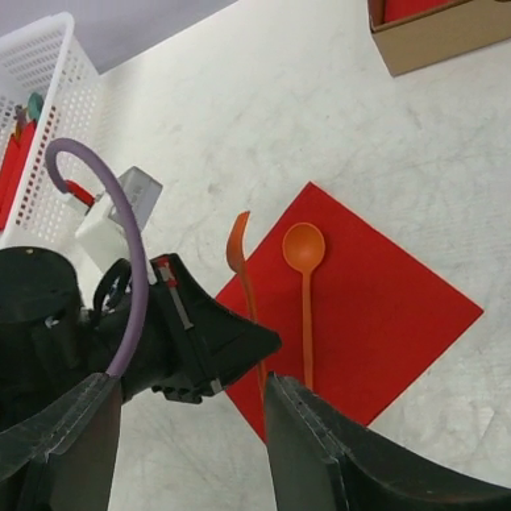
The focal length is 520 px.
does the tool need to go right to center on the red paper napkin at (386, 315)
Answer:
Yes
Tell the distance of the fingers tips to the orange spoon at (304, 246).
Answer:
13.9 inches
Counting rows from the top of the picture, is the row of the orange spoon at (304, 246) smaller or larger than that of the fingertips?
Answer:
Smaller
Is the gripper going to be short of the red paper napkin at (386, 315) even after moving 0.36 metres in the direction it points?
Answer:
No
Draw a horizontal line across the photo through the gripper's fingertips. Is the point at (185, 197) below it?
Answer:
No
